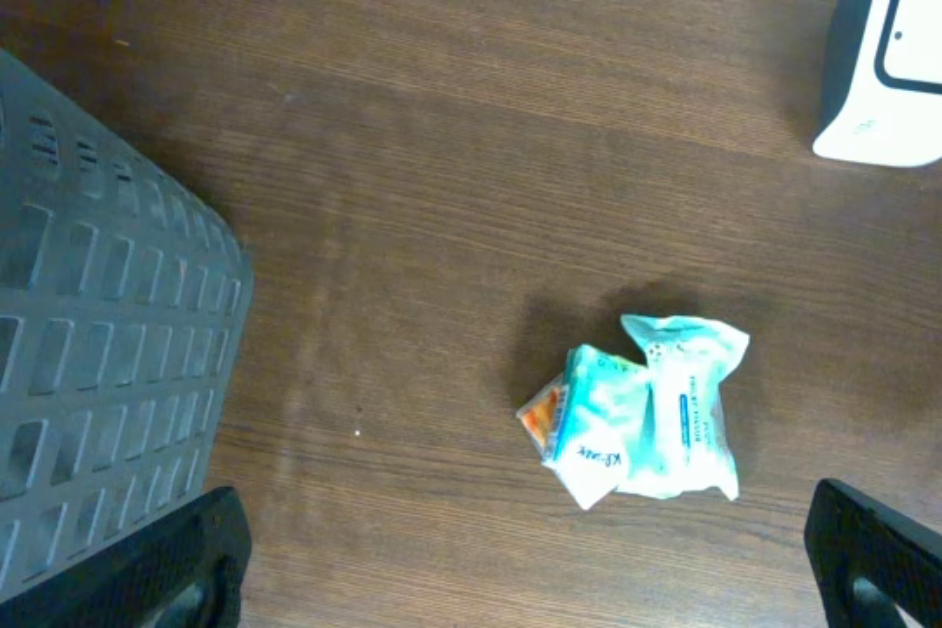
Am I closer to the teal packets or to the grey crate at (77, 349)?
=> grey crate
